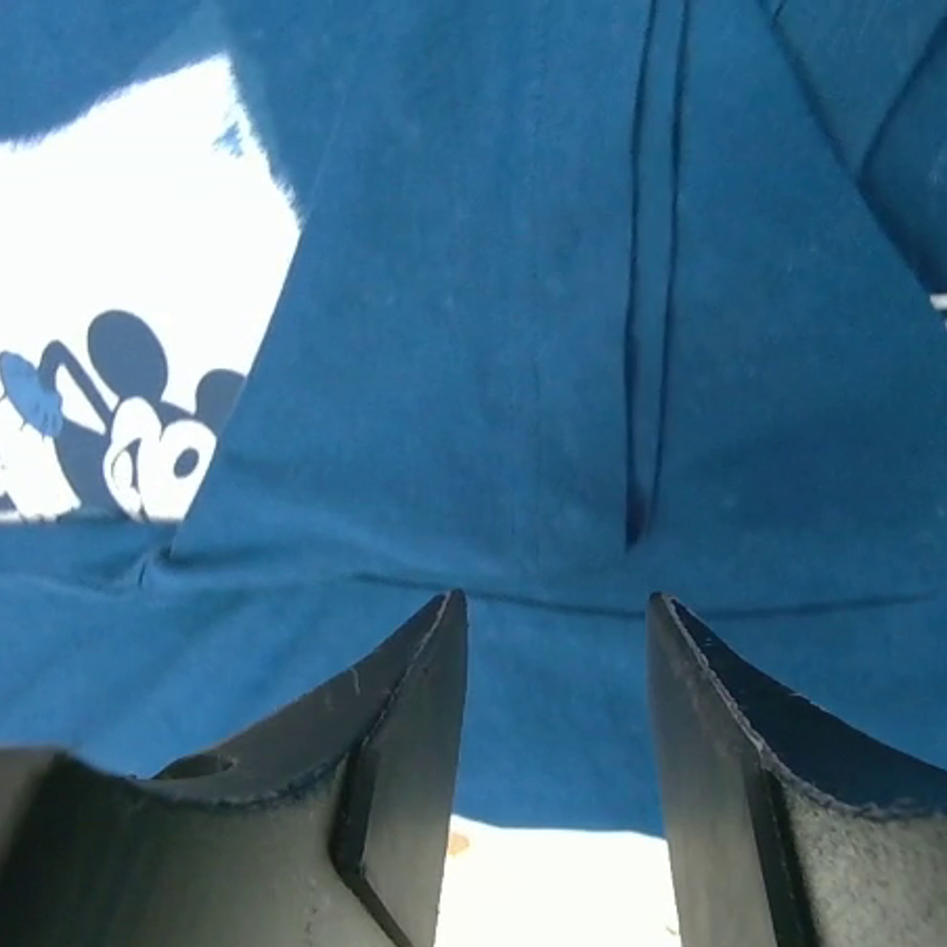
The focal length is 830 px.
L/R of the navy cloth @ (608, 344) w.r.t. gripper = Right
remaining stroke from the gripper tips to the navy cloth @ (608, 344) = 0.05 m
